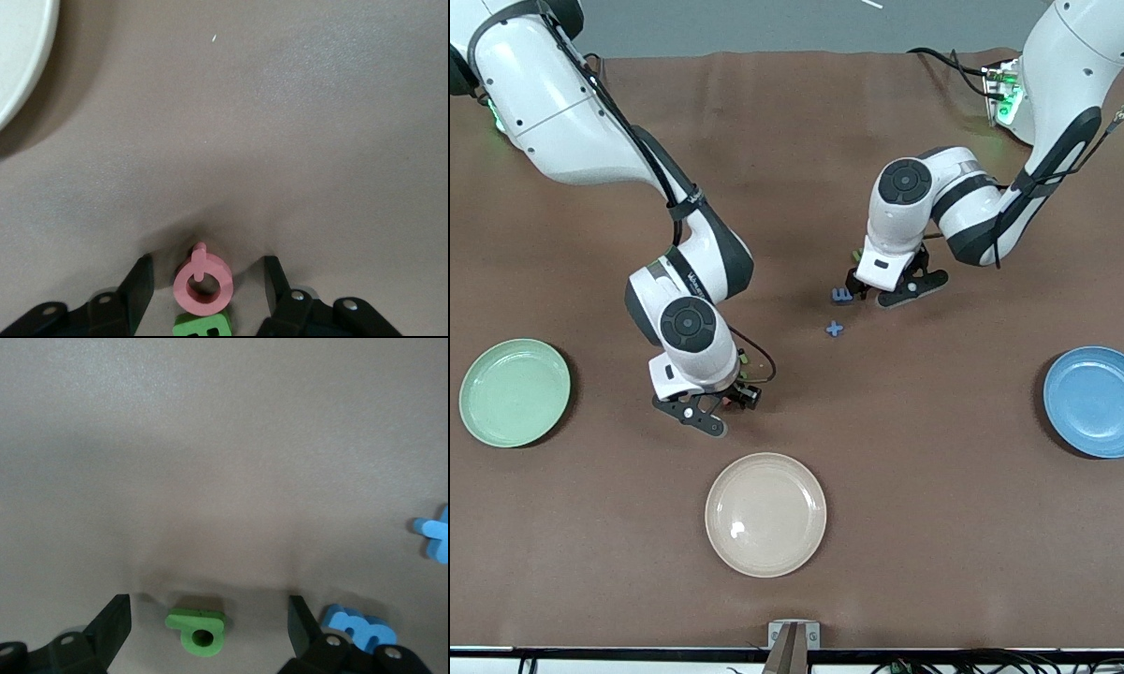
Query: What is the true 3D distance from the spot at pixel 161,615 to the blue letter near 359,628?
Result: 0.108 m
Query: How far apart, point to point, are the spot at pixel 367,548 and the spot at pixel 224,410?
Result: 0.102 m
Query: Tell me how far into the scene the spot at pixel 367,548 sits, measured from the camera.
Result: 0.141 m
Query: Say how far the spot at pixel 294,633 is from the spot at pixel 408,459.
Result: 0.103 m
